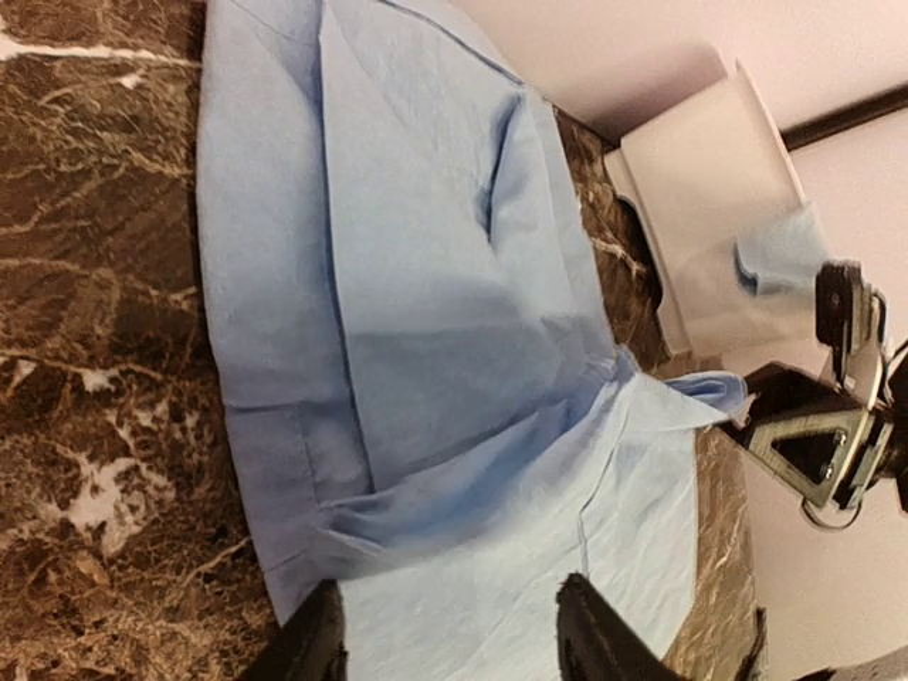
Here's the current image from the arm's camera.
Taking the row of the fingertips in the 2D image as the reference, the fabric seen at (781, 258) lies above it.
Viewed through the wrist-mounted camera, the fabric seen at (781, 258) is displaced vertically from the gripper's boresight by 0.020 metres up.
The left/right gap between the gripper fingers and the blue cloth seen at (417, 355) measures 0.012 metres left.
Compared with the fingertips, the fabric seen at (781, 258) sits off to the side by 0.261 metres right.
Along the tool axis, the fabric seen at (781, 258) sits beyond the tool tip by 0.252 metres.
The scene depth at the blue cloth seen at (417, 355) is 0.176 metres.
